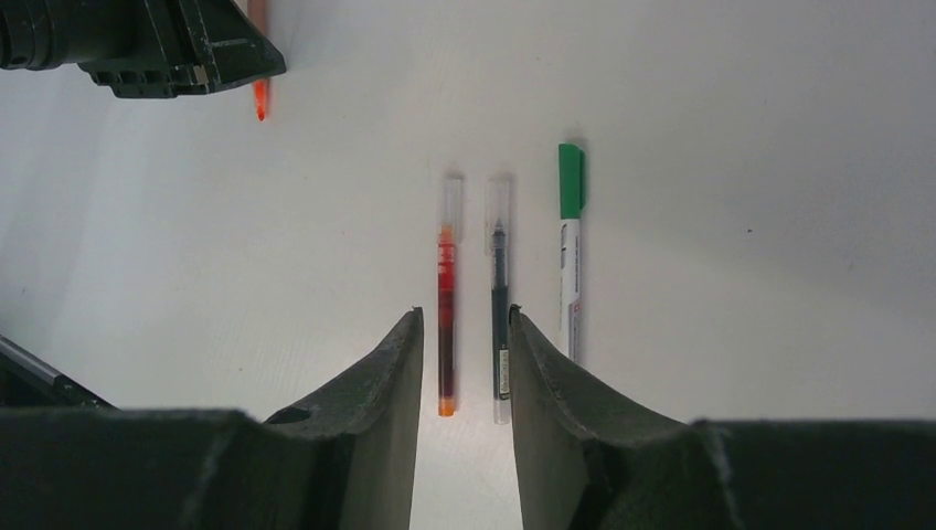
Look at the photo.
**Along the horizontal axis, is the orange-red pen located at 262,110 left of the end effector? Write 1 for yes and 0 for no.**
1

**Estimate from the photo: is the red pen located at 449,232 more than 8 centimetres from the gripper's fingertips in a straight line? Write 1 for yes and 0 for no.**
1

**In the image, to move the orange-red pen located at 262,110 to the red pen located at 449,232, is the direction down or up?**
Down

